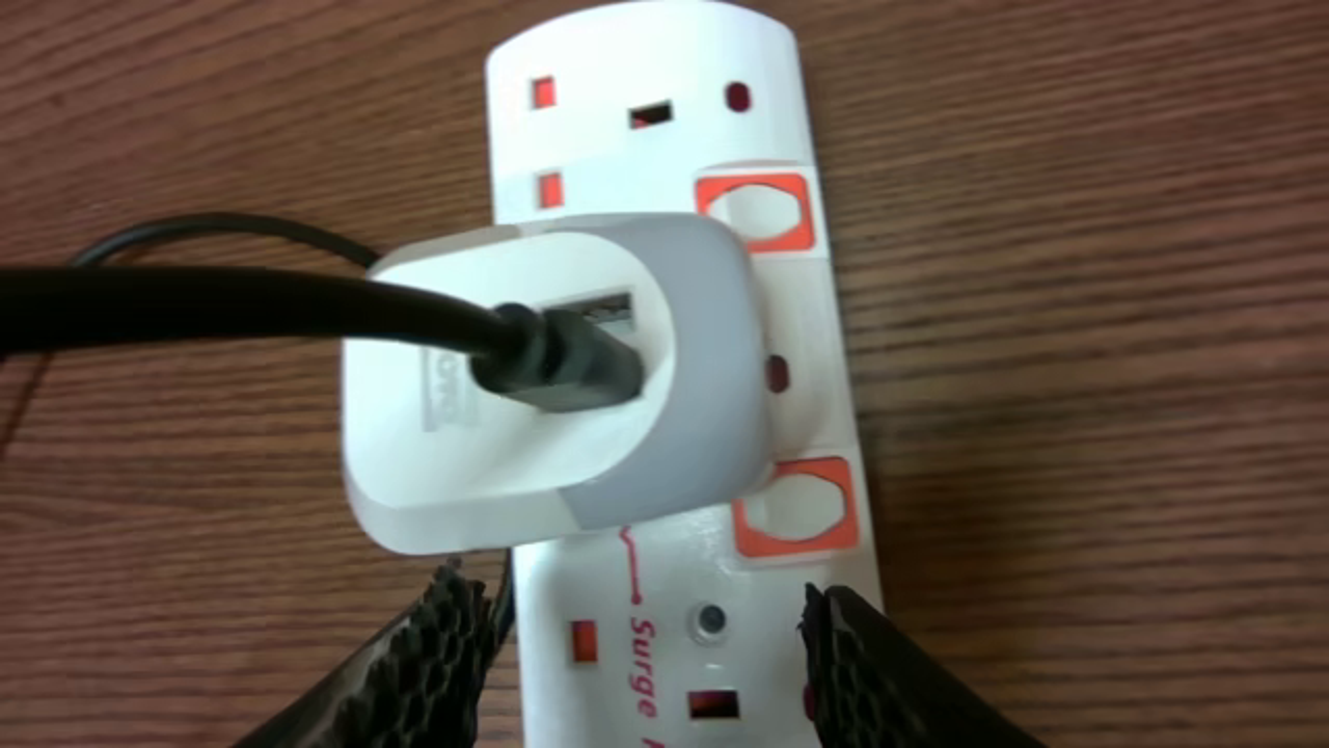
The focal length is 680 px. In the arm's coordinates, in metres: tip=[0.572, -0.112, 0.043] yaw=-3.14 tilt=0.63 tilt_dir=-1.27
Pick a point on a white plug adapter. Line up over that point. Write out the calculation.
White plug adapter: at (493, 472)
Where the gripper would land: (684, 594)
Error right in the picture ≈ -0.021 m
Error up in the picture ≈ 0.020 m
Picture right, in the arm's axes = (cos(yaw), sin(yaw)) = (cos(-3.14), sin(-3.14)) = (-1.000, -0.002)
Picture up, in the arm's axes = (-sin(yaw), cos(yaw)) = (0.002, -1.000)
Move = error right × picture right + error up × picture up = -0.021 × (-1.000, -0.002) + 0.020 × (0.002, -1.000) = (0.021, -0.020) m
Target = tip + move = (0.572, -0.112) + (0.021, -0.020) = (0.593, -0.132) m
Distance to move = √(0.021² + (-0.020)²) = 0.029 m
Already lined up (within 0.02 m)? 0.029 ≥ 0.02, so no
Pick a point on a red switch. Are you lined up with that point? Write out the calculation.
Red switch: at (800, 510)
Where the gripper would land: (684, 594)
Error right in the picture ≈ 0.020 m
Error up in the picture ≈ 0.015 m
Picture right, in the arm's axes = (cos(yaw), sin(yaw)) = (cos(-3.14), sin(-3.14)) = (-1.000, -0.002)
Picture up, in the arm's axes = (-sin(yaw), cos(yaw)) = (0.002, -1.000)
Move = error right × picture right + error up × picture up = 0.020 × (-1.000, -0.002) + 0.015 × (0.002, -1.000) = (-0.020, -0.015) m
Target = tip + move = (0.572, -0.112) + (-0.020, -0.015) = (0.552, -0.127) m
Distance to move = √((-0.020)² + (-0.015)²) = 0.025 m
Lined up (within 0.02 m)? 0.025 ≥ 0.02, so no
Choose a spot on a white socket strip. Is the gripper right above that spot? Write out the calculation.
White socket strip: at (663, 84)
Where the gripper would land: (684, 594)
Error right in the picture ≈ -0.005 m
Error up in the picture ≈ 0.097 m
Picture right, in the arm's axes = (cos(yaw), sin(yaw)) = (cos(-3.14), sin(-3.14)) = (-1.000, -0.002)
Picture up, in the arm's axes = (-sin(yaw), cos(yaw)) = (0.002, -1.000)
Move = error right × picture right + error up × picture up = -0.005 × (-1.000, -0.002) + 0.097 × (0.002, -1.000) = (0.005, -0.097) m
Target = tip + move = (0.572, -0.112) + (0.005, -0.097) = (0.577, -0.209) m
Distance to move = √(0.005² + (-0.097)²) = 0.097 m
Lined up (within 0.02 m)? 0.097 ≥ 0.02, so no
